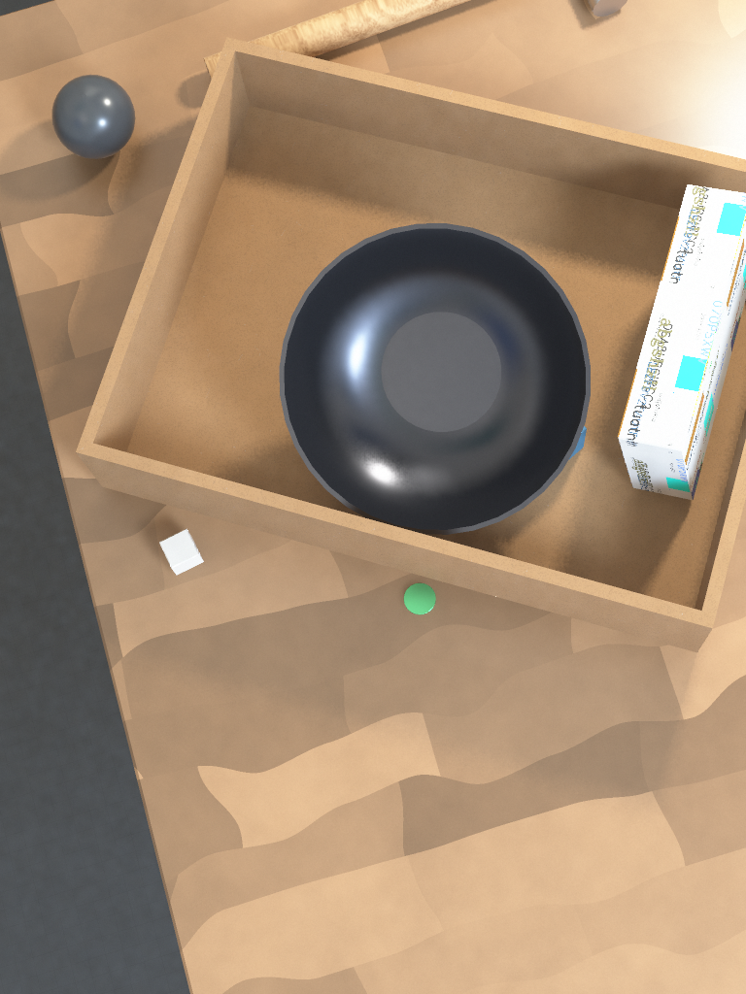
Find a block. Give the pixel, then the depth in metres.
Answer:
(181,551), 1.069 metres

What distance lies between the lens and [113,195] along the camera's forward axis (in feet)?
3.822

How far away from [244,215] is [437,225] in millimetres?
210

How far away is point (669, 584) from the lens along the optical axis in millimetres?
1059

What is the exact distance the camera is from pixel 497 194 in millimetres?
1143

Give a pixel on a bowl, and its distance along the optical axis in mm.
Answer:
(434, 379), 1056 mm

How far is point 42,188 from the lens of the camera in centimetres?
117.0

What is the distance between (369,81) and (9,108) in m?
0.274

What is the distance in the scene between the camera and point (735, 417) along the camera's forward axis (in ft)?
3.568

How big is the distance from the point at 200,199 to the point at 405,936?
496 mm

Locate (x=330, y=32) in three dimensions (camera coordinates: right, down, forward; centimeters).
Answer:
(-2.9, -32.3, 116.3)

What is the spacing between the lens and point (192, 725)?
1057 mm

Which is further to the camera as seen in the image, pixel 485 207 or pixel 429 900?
pixel 485 207

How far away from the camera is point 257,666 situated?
3.494 ft

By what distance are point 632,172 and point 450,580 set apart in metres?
0.296

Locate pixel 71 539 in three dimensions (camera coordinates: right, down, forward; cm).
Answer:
(-34.1, 4.8, 189.3)

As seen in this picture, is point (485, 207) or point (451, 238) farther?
point (485, 207)

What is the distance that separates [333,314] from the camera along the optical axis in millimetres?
1037

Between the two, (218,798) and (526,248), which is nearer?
(218,798)
